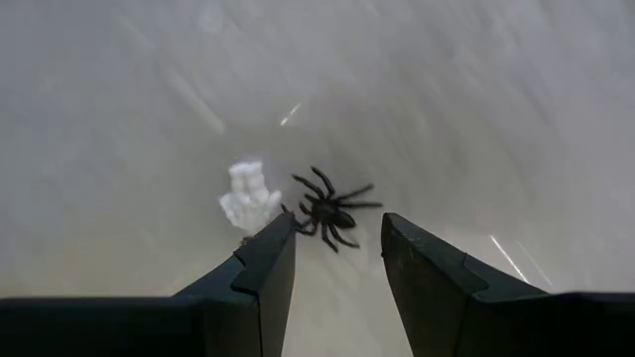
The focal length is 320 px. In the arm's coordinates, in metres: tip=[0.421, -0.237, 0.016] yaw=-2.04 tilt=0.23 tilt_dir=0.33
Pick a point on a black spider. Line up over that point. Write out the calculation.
Black spider: at (332, 210)
Going straight down, the gripper lands at: (347, 226)
Gap right in the image ≈ -0.005 m
Gap up in the image ≈ 0.005 m
Image right, in the arm's axes = (cos(yaw), sin(yaw)) = (cos(-2.04), sin(-2.04)) = (-0.452, -0.892)
Image up, in the arm's axes = (-sin(yaw), cos(yaw)) = (0.892, -0.452)
Move = gap right × image right + gap up × image up = -0.005 × (-0.452, -0.892) + 0.005 × (0.892, -0.452) = (0.007, 0.002) m
Target = tip + move = (0.421, -0.237) + (0.007, 0.002) = (0.428, -0.235) m
Length of the move = √(0.007² + 0.002²) = 0.007 m
Lined up already (within 0.02 m)? 0.007 < 0.02, so yes
